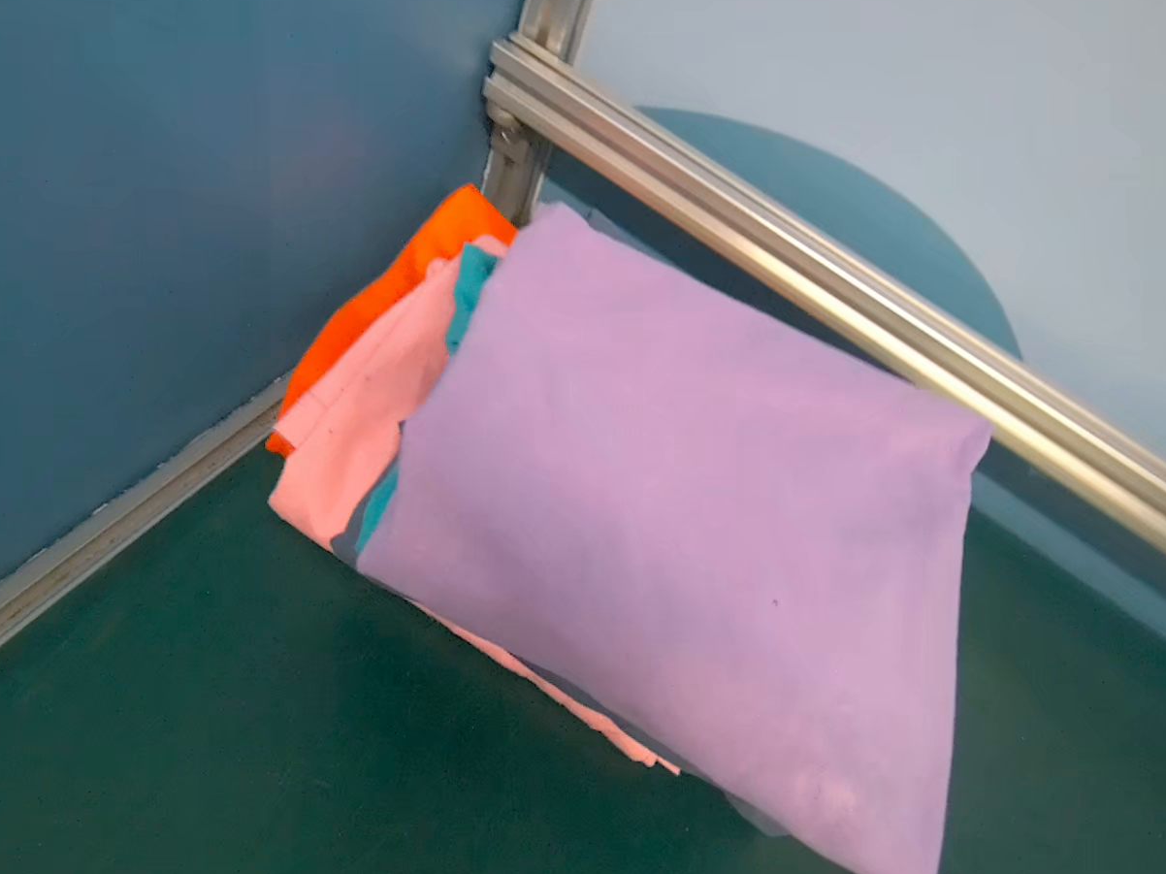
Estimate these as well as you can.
> the lavender tee @ (676, 555), width
In mm, please.
about 209 millimeters
> So how far is the pale pink tee @ (366, 414) from the orange tee @ (419, 254) (mm)?
about 96 millimeters
> The pale pink tee @ (366, 414) or the orange tee @ (419, 254), farther from camera?
the orange tee
> Guess how far the lavender tee @ (676, 555) is from the lens. In mm, please.
about 213 millimeters
